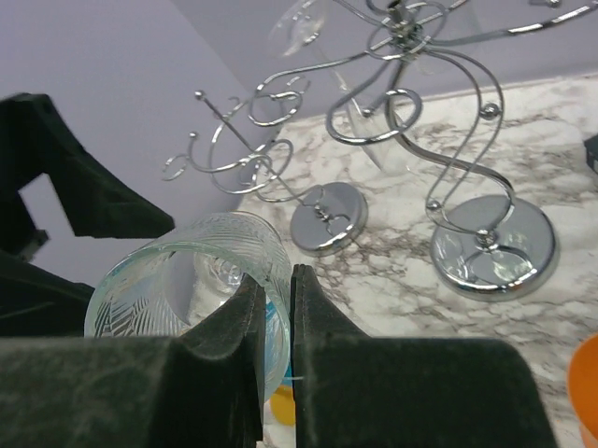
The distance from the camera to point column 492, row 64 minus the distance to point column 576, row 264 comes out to 0.19 m.
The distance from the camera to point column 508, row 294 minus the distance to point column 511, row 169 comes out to -0.10 m.
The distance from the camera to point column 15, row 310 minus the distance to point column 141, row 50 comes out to -0.53 m.
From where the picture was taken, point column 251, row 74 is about 0.84 m away.
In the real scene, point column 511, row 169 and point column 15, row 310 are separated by 0.56 m, point to point.
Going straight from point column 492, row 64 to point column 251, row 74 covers 0.50 m.
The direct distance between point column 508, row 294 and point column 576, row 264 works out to 0.08 m.
